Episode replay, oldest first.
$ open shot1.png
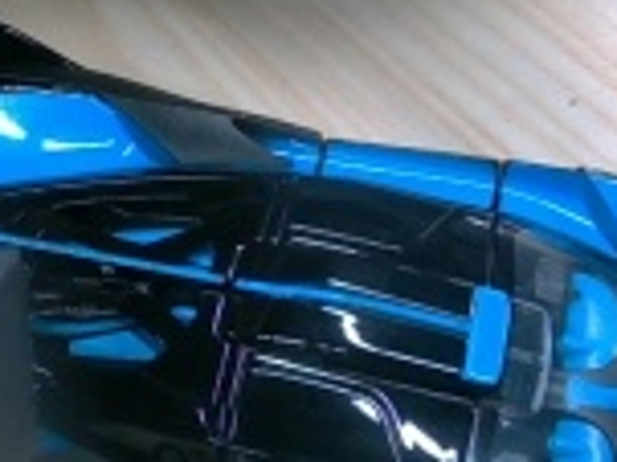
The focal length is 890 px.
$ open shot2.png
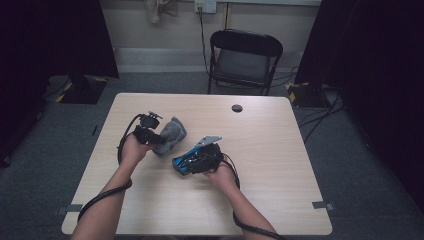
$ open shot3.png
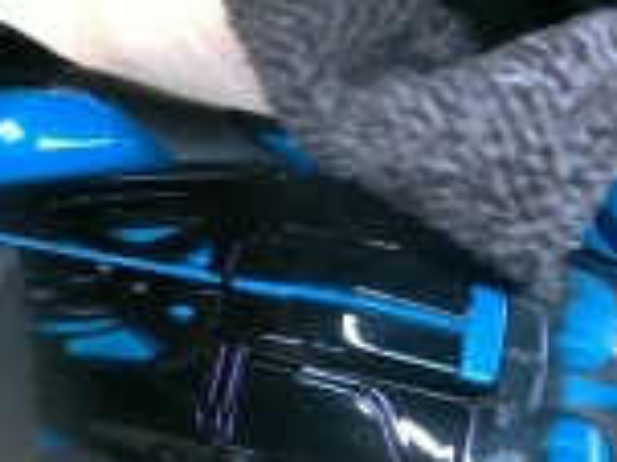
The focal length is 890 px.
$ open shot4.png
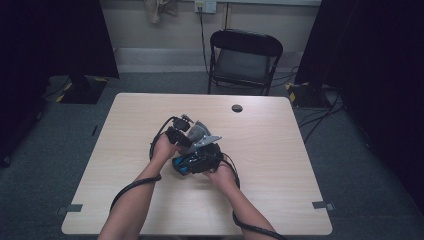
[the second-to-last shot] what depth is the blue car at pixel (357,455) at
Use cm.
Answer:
It's about 9.4 centimetres away.
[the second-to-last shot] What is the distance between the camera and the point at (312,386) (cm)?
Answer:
Approximately 9.5 centimetres.
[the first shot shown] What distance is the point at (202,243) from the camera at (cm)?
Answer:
Around 10.4 centimetres.
